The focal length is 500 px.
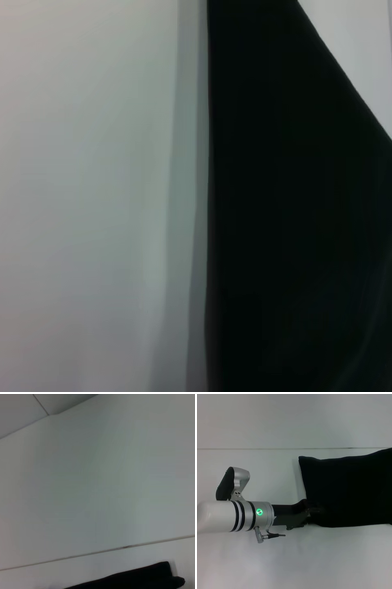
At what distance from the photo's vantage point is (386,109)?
0.772 meters

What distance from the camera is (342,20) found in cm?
54.2

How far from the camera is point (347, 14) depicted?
57.0cm

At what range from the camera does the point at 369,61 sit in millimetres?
673

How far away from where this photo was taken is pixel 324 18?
466 millimetres
